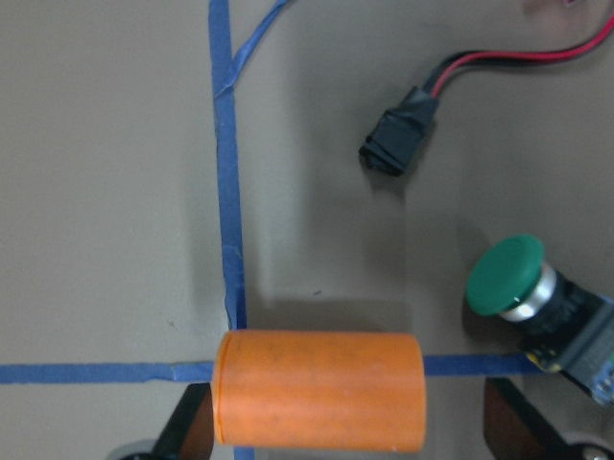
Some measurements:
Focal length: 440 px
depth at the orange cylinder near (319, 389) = 15.9 cm
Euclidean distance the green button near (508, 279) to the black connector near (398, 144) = 7.0 cm
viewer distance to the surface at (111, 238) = 21.1 cm
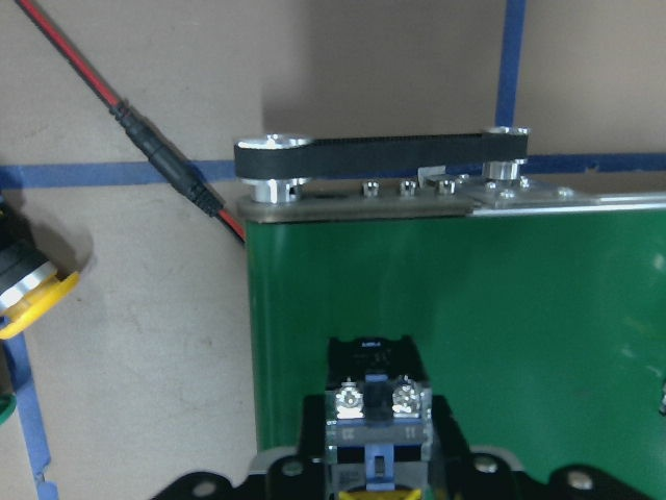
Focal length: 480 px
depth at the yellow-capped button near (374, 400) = 13.4 cm
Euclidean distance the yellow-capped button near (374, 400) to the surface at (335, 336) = 4.7 cm
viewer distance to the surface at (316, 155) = 16.0 cm
